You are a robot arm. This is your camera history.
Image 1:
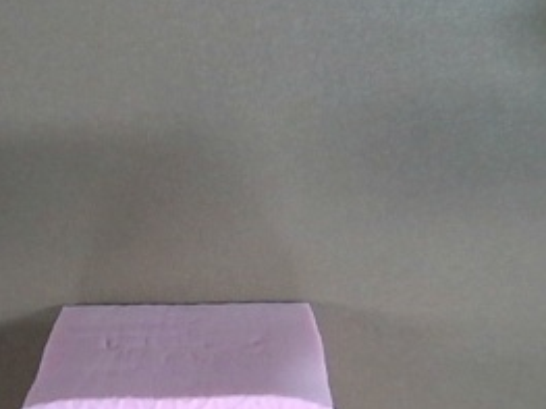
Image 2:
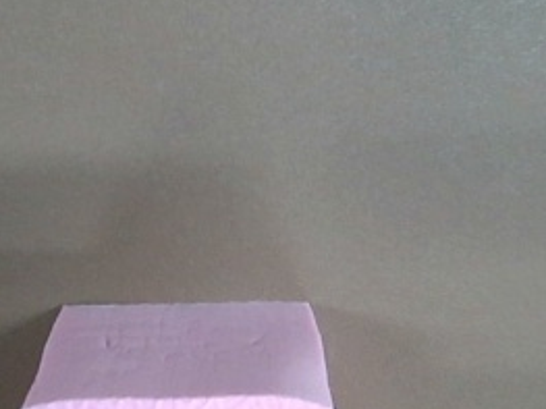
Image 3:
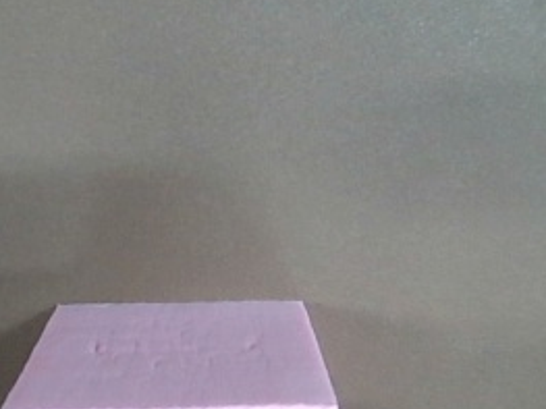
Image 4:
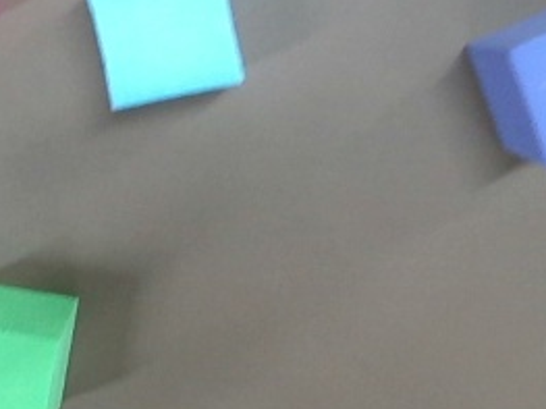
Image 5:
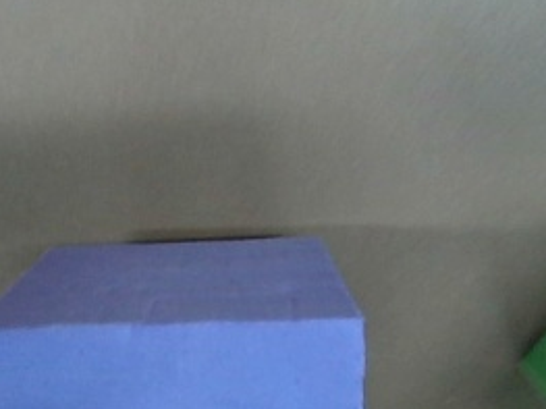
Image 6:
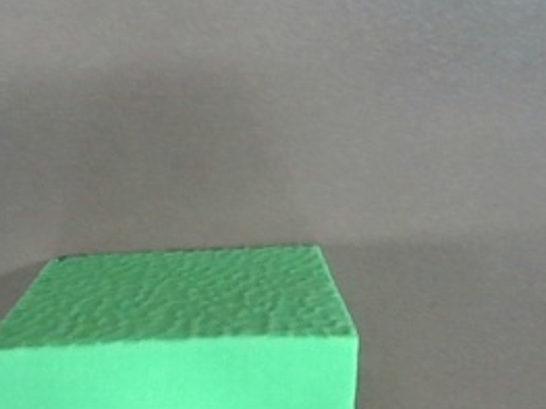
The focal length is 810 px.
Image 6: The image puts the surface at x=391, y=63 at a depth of 18 cm.
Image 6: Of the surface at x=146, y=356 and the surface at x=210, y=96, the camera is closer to the surface at x=146, y=356.
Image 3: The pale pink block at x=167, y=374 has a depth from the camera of 15 cm.
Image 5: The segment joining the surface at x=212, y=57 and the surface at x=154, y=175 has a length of 3 cm.
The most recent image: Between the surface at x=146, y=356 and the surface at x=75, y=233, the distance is 6 cm.
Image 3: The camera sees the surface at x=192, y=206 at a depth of 19 cm.
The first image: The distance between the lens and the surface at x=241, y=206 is 20 cm.
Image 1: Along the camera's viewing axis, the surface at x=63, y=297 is 20 cm out.
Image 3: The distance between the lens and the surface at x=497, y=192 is 20 cm.
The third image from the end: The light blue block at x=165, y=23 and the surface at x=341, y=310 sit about 19 cm from each other.
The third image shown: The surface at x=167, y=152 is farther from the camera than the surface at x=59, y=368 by 4 cm.
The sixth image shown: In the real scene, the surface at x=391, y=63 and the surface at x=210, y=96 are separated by 4 cm, point to point.
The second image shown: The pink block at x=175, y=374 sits 14 cm from the camera.
